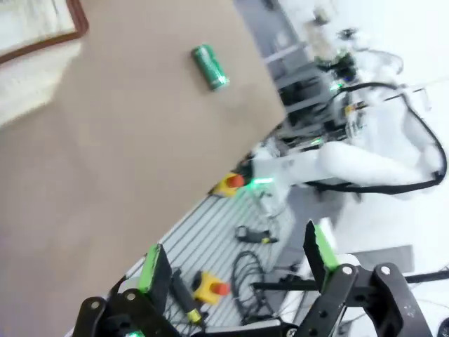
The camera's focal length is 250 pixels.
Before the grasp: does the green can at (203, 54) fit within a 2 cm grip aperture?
No.
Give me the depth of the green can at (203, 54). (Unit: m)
0.634 m.
